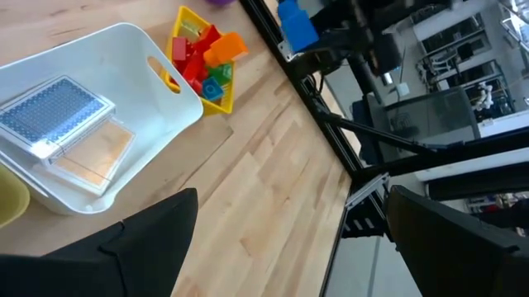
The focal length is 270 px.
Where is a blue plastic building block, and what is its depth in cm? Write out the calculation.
Position in the image: (300, 33)
Endpoints: (282, 30), (308, 18)
Span in the image = √((308 − 282)² + (30 − 18)²) = 29 px
Actual span ≈ 3.2 cm
Distance from the camera = focal length × actual span ÷ span in the image = 270 × 3.2 ÷ 29 = 29.8 cm
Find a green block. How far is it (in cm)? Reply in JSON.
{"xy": [221, 73], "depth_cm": 41.8}
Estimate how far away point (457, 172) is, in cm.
373.8
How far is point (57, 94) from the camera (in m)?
0.274
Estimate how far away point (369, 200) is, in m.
0.824
